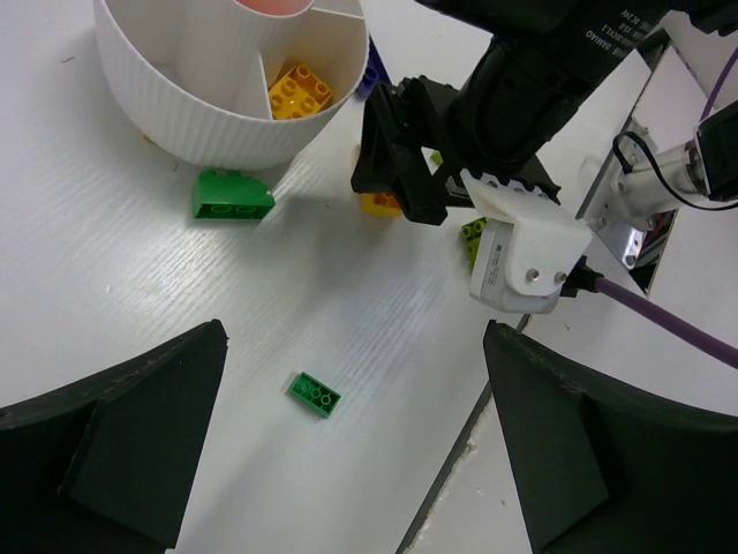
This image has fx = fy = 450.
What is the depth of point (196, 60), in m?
0.25
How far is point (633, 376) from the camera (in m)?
0.48
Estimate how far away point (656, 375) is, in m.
0.50
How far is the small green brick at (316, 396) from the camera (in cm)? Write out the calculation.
True size ≈ 3.3 cm
Edge pixels: (294, 382), (333, 407)
Size in the image = √((333 − 294)² + (407 − 382)²) = 46 px
Depth = focal length × true size ÷ size in the image = 450 × 3.3 ÷ 46 = 32.3 cm
